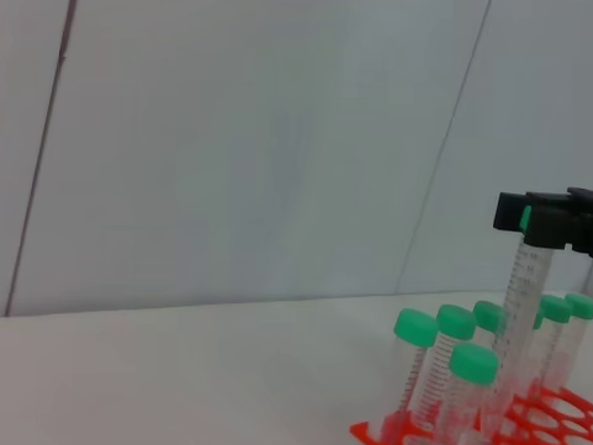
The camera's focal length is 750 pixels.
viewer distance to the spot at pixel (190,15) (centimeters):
53
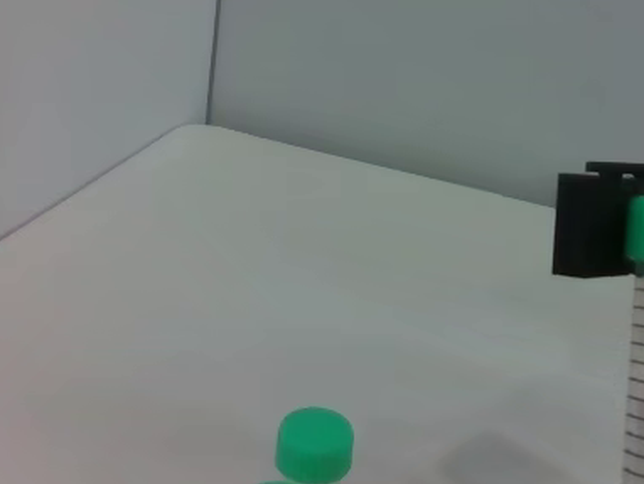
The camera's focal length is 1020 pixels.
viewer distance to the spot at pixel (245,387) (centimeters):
49
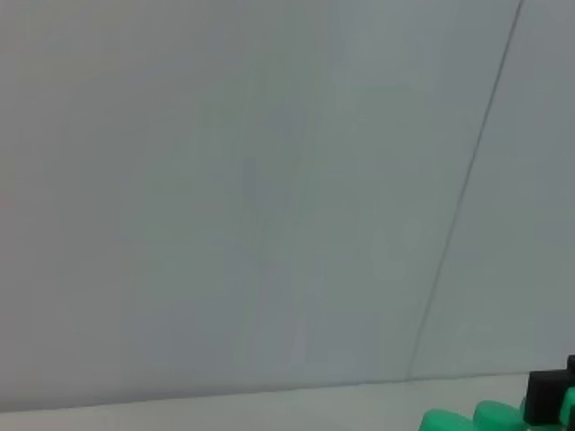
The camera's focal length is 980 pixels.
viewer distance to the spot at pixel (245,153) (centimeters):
59
